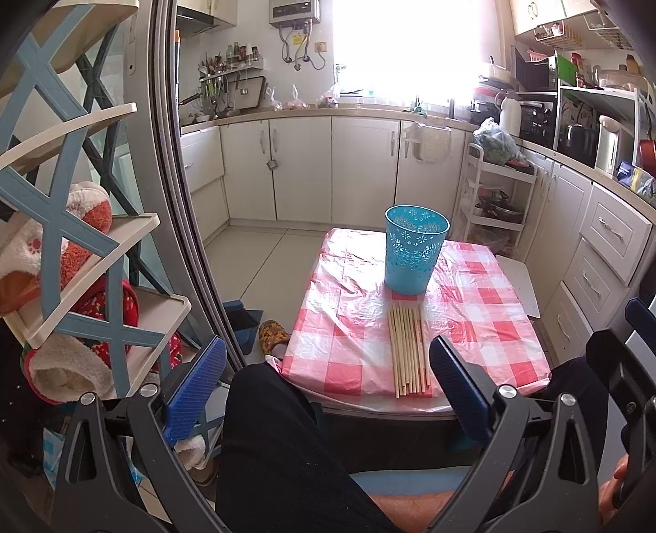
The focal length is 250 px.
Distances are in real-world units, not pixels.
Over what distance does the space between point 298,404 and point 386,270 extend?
0.33 metres

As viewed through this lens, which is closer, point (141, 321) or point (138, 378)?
point (138, 378)

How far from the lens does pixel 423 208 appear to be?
20.06 inches

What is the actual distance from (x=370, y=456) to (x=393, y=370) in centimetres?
44.1

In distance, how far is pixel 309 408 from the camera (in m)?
0.35

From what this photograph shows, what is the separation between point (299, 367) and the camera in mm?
365

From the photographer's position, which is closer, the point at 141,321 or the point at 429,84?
the point at 141,321

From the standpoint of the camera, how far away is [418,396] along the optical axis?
321 millimetres

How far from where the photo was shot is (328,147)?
1.29 meters

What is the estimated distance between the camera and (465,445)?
50.0 cm

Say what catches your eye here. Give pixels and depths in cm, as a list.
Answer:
- upright blue perforated bin (415, 255): 44.6 cm
- trolley rack (500, 197): 108.8 cm
- red-and-white checked cloth (353, 328): 43.9 cm

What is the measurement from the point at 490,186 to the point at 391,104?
936mm

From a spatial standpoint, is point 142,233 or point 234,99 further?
point 234,99

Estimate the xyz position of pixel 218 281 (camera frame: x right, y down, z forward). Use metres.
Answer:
(-0.564, 0.079, 1.234)

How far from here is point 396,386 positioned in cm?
33.4

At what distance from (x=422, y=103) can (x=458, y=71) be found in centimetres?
42.3

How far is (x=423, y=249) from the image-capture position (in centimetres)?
43.5

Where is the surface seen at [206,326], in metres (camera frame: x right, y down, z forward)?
(-0.281, 0.140, 0.533)
